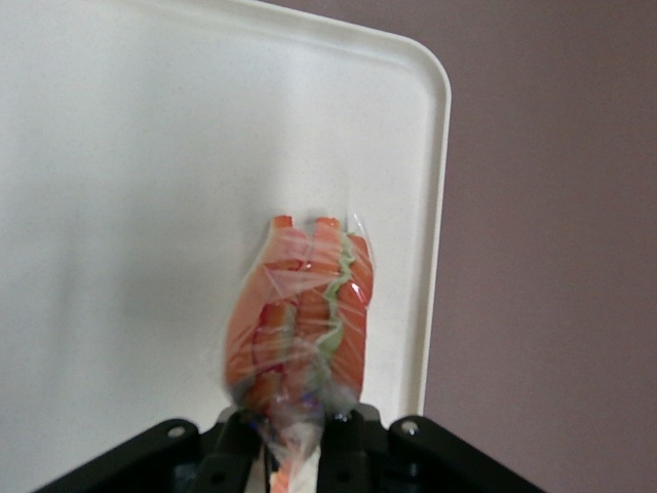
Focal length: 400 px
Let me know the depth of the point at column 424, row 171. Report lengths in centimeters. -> The camera is 23.6 cm from the point at column 424, row 171.
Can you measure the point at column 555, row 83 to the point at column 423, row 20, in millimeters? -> Approximately 99 mm.
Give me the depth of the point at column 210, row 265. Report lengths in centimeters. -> About 20.9 cm from the camera.
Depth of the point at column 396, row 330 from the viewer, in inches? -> Roughly 8.8 in.
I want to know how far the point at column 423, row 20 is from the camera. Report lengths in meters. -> The camera is 0.248 m from the point at column 423, row 20.
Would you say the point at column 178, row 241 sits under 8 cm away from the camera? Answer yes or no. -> No.
